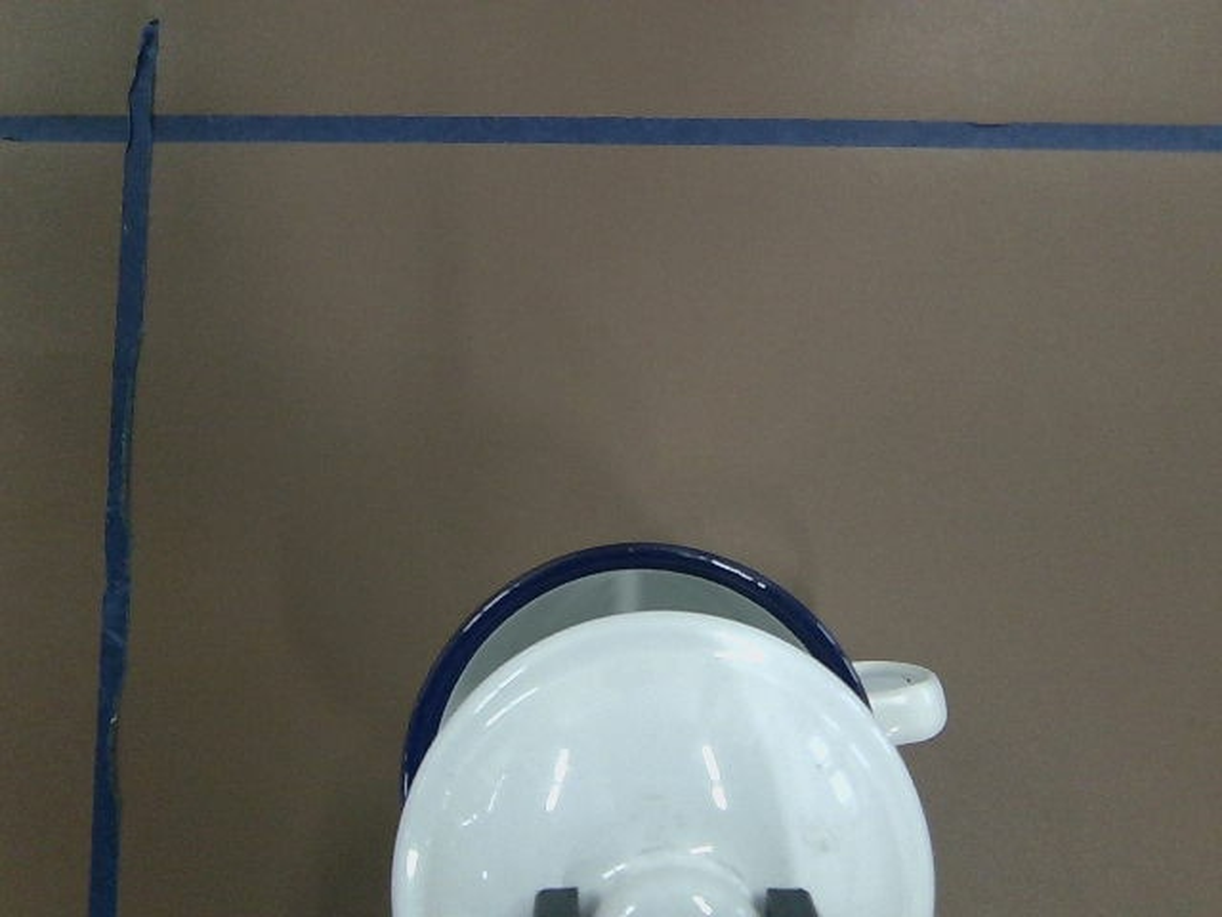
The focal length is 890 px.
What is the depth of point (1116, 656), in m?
0.301
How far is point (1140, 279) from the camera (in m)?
0.309
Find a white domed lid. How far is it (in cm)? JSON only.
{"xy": [745, 721], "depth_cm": 17.1}
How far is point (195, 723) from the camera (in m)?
0.301
